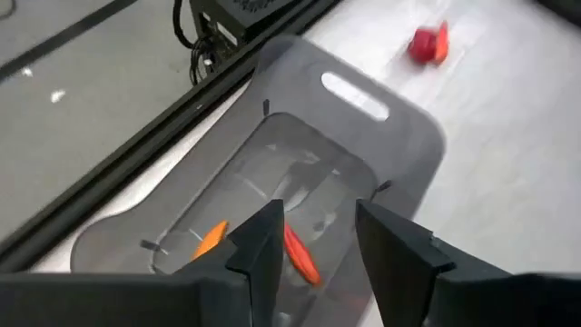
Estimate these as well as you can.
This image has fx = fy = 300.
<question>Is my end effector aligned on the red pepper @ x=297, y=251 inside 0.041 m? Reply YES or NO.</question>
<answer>NO</answer>
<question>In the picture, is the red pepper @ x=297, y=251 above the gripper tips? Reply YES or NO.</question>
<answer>NO</answer>
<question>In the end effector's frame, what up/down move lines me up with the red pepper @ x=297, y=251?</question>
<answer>7.9 cm down</answer>
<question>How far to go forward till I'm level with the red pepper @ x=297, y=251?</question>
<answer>8.9 cm</answer>
